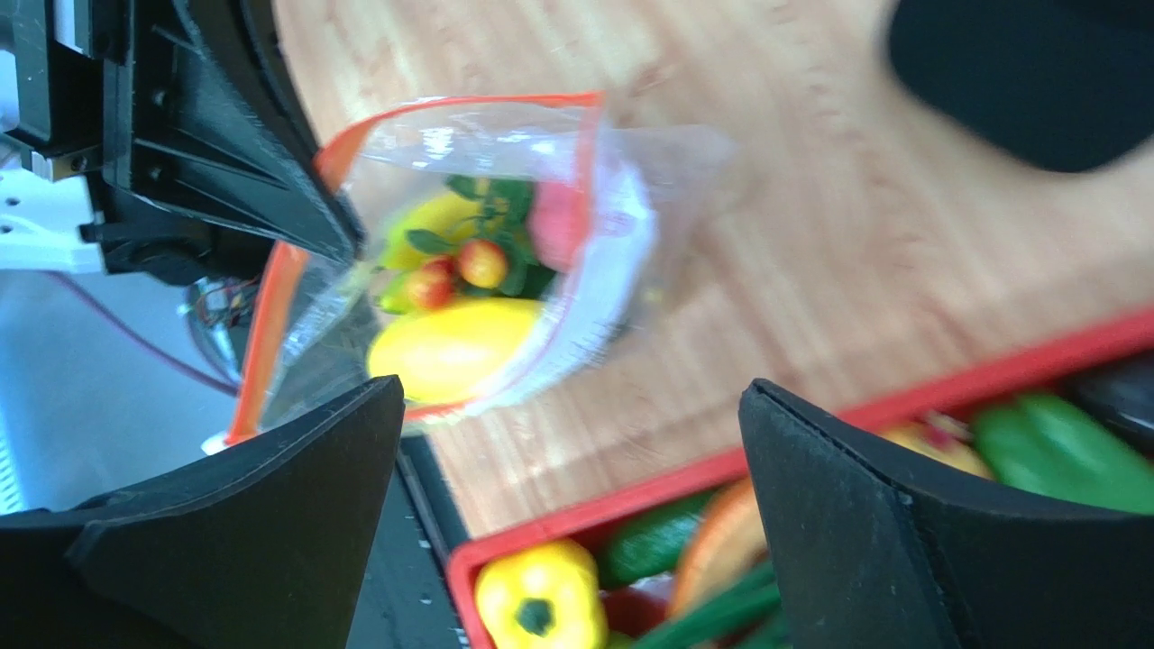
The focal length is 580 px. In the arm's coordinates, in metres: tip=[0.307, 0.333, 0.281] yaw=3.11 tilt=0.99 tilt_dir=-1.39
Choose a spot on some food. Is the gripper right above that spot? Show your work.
Food: pixel (538, 602)
Where the gripper would land: (688, 377)
Gap right in the picture ≈ -0.077 m
Gap up in the picture ≈ -0.128 m
Picture right, in the arm's axes = (cos(yaw), sin(yaw)) = (cos(3.11), sin(3.11)) = (-1.000, 0.032)
Picture up, in the arm's axes = (-sin(yaw), cos(yaw)) = (-0.032, -1.000)
Move = gap right × picture right + gap up × picture up = -0.077 × (-1.000, 0.032) + (-0.128) × (-0.032, -1.000) = (0.081, 0.126) m
Target = tip + move = (0.307, 0.333) + (0.081, 0.126) = (0.388, 0.459) m
Length of the move = √(0.081² + 0.126²) = 0.150 m
Lined up (within 0.02 m)? 0.150 ≥ 0.02, so no
